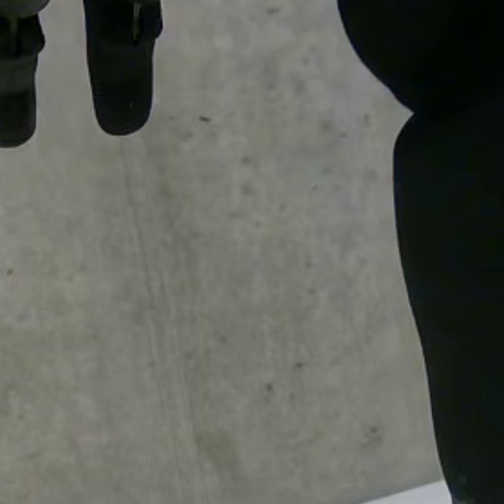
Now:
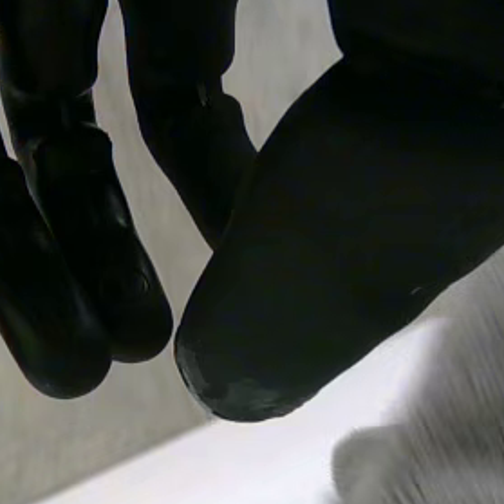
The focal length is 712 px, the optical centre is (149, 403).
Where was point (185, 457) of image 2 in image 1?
out of view
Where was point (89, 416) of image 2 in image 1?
out of view
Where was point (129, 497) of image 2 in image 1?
out of view
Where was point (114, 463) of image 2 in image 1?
out of view
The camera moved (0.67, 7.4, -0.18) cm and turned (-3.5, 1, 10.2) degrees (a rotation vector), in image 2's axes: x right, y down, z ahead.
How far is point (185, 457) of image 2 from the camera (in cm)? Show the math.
Match in image 1: out of view, so can't triangulate
Depth ≈ 69.5 cm
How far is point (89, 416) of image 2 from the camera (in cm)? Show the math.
Match in image 1: out of view, so can't triangulate
Depth ≈ 71.9 cm
